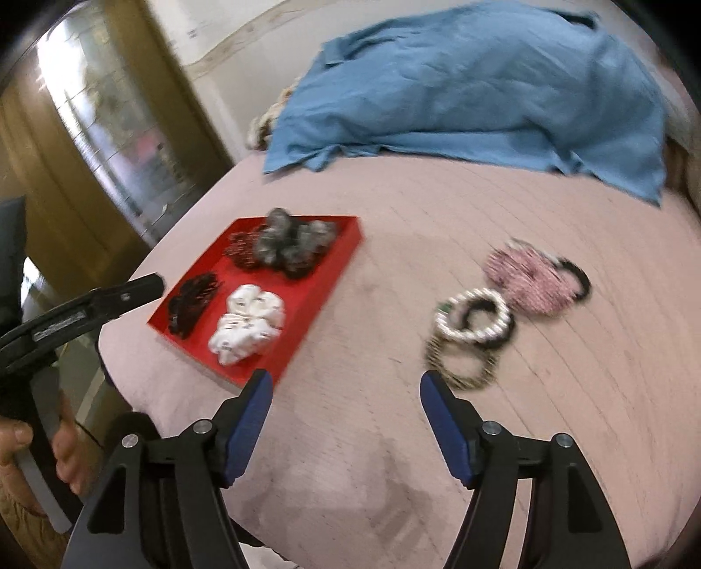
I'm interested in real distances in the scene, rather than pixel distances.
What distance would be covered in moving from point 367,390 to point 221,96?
4.590 ft

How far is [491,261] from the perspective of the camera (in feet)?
0.811

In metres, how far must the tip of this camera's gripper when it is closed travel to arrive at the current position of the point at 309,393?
0.108

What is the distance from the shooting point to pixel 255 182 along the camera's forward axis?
0.620 metres

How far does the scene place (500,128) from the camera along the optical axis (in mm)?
370

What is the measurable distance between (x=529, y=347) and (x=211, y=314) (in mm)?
360

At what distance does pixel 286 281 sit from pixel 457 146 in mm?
413

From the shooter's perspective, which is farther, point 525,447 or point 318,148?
point 318,148

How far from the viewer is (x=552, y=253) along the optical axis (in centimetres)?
23.7

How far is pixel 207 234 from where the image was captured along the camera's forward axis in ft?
1.686

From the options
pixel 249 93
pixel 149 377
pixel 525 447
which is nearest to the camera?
pixel 525 447

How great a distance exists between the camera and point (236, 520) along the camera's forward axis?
159mm

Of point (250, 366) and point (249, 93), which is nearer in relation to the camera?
point (250, 366)

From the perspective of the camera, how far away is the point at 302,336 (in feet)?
0.845

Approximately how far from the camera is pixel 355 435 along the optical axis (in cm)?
18.8

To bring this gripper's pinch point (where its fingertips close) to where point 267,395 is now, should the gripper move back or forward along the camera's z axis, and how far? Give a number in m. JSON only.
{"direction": "back", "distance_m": 0.022}

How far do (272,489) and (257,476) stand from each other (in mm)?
18

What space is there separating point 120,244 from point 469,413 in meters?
1.179

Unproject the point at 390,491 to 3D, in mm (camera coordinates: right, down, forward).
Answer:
(31, 134, 153)

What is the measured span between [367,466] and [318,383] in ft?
0.281

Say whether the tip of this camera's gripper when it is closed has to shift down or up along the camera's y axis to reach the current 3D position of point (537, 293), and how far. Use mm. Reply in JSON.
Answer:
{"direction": "up", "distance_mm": 44}

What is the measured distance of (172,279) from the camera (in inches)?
17.36

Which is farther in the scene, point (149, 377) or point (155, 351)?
point (155, 351)

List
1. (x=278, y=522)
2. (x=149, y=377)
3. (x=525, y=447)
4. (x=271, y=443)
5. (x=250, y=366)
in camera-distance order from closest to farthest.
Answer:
1. (x=525, y=447)
2. (x=278, y=522)
3. (x=271, y=443)
4. (x=250, y=366)
5. (x=149, y=377)

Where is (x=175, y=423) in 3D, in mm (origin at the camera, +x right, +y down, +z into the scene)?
(-192, 138, 237)

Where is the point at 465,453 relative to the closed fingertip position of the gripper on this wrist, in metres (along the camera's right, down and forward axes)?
(0.034, 0.008, -0.065)

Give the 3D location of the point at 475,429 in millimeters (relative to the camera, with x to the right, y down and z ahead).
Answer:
(41, 41, 71)
